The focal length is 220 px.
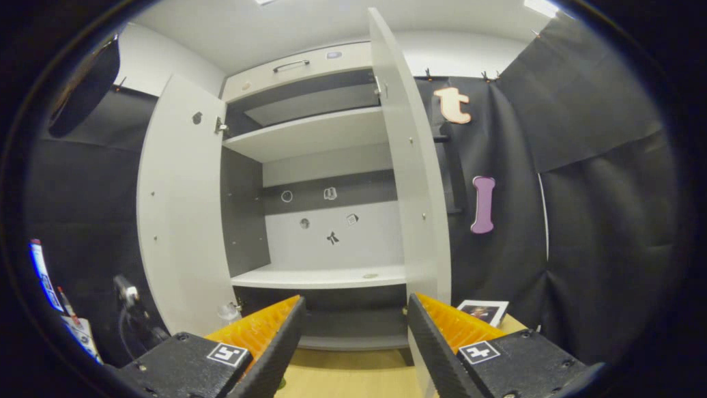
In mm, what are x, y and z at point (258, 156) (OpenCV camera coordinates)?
(-340, -177, 721)

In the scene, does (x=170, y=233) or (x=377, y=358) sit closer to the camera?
(x=170, y=233)

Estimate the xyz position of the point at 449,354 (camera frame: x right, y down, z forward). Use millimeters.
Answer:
(42, 75, 65)

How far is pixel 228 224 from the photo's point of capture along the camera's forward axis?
1.809ft

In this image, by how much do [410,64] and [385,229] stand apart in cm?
111.8

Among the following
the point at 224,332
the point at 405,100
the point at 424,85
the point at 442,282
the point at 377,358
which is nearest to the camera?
the point at 224,332

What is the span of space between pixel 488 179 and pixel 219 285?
1117 mm

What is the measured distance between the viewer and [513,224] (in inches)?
33.15

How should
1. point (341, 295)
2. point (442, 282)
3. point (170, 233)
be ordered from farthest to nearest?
point (341, 295), point (170, 233), point (442, 282)

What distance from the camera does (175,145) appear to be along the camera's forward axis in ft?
1.152

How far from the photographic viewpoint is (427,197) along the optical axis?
0.684ft

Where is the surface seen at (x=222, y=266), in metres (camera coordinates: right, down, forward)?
(-0.353, 0.200, 0.483)

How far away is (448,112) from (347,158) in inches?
24.40

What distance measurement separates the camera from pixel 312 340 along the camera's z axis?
1.616ft

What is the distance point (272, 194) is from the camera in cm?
80.1

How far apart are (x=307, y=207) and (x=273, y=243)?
21.2 centimetres

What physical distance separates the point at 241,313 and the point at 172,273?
11.41 inches

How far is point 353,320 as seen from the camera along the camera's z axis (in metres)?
0.609

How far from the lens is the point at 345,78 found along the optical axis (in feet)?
1.777

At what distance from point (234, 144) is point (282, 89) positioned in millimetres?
235

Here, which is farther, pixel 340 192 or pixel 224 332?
pixel 340 192

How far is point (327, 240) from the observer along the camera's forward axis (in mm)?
757

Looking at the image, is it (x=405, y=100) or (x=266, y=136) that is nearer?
(x=405, y=100)
